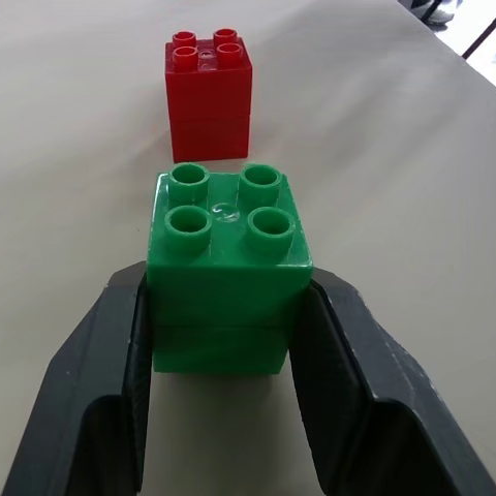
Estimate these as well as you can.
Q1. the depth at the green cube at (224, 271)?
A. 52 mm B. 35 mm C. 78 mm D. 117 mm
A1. C.

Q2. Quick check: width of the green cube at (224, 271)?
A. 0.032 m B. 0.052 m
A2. A.

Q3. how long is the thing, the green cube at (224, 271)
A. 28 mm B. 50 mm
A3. B.

